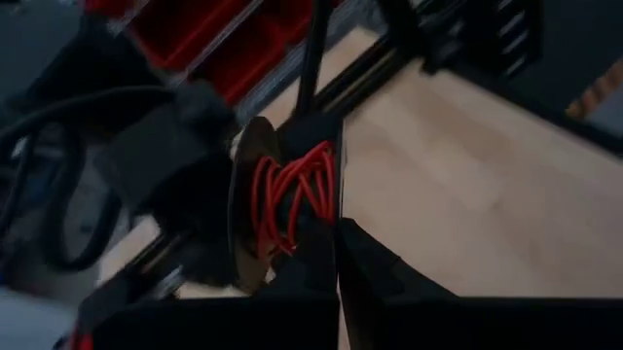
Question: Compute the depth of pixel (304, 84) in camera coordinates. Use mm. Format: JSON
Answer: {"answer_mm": 445}

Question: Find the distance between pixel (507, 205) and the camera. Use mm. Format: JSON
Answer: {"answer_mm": 308}

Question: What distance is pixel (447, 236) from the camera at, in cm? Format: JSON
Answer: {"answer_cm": 32.5}

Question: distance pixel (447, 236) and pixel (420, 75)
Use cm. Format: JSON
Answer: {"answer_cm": 25.2}

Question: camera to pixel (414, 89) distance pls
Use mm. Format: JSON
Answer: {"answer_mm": 452}

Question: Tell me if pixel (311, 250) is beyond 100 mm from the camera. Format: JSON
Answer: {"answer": false}

